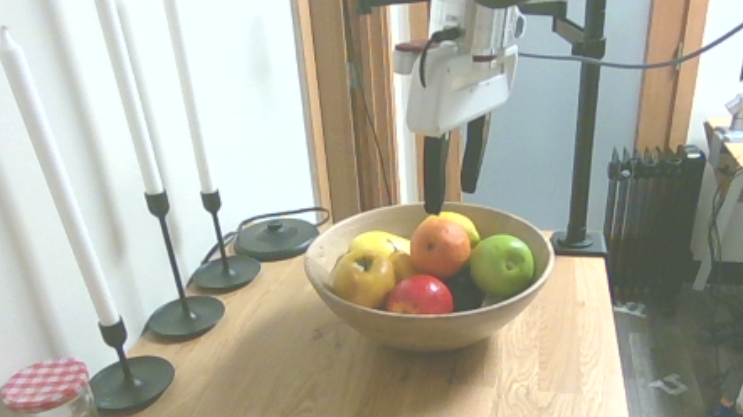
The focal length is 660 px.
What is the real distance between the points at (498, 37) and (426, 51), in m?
0.09
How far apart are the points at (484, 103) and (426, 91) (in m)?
0.12
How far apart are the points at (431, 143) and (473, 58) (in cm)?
9.3
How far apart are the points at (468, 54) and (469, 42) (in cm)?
1.1
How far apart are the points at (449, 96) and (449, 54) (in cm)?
3.8
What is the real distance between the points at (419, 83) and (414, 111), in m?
0.03
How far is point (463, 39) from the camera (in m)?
0.65
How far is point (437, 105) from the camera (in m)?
0.63
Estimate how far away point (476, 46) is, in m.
0.65
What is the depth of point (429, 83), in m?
0.62
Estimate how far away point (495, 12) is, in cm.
63.5
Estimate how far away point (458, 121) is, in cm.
67.7
